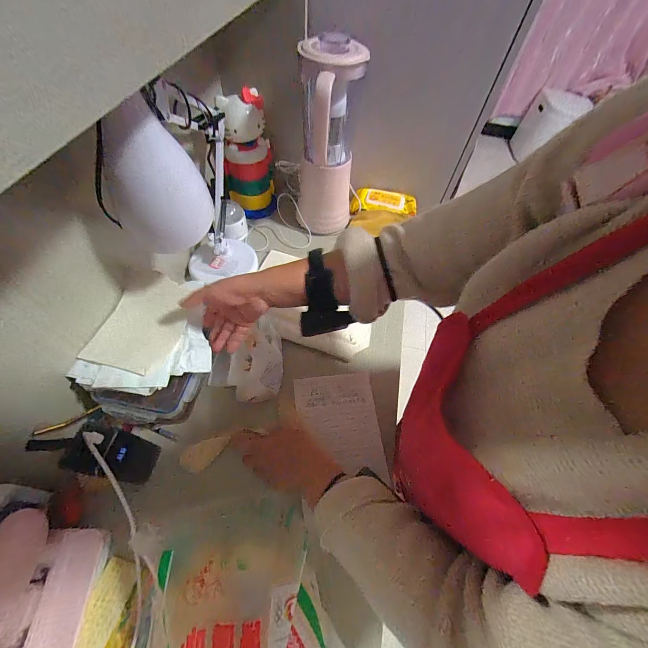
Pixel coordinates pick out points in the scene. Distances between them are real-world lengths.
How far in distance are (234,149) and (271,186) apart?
13.0cm

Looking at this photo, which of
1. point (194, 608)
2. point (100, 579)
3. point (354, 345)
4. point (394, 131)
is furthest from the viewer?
point (394, 131)

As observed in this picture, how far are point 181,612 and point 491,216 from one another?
502mm

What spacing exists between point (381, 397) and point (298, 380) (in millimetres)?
151

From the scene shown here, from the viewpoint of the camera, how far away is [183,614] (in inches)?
11.47

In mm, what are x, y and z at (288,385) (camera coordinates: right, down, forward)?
(-63, 109, 525)

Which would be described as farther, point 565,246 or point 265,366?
point 265,366

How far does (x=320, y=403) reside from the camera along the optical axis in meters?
0.520

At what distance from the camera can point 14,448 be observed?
0.379 metres

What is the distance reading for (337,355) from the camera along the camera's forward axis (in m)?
0.574

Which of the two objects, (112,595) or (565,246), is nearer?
(565,246)

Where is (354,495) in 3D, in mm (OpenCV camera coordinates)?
(33, 189, 327)

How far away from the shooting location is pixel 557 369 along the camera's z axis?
0.588 feet

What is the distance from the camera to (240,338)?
447 mm

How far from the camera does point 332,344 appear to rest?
57.4 cm

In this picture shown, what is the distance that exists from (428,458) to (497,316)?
172mm

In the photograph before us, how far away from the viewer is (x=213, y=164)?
617mm

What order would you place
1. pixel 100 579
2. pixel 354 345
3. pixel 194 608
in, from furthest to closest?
pixel 354 345
pixel 100 579
pixel 194 608

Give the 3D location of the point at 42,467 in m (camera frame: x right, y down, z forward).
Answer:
(-0.375, 0.192, 0.396)

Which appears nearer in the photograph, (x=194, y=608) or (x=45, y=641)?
(x=194, y=608)

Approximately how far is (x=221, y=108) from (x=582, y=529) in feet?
2.452

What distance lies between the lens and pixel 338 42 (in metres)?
0.492

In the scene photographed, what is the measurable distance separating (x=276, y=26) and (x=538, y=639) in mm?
822
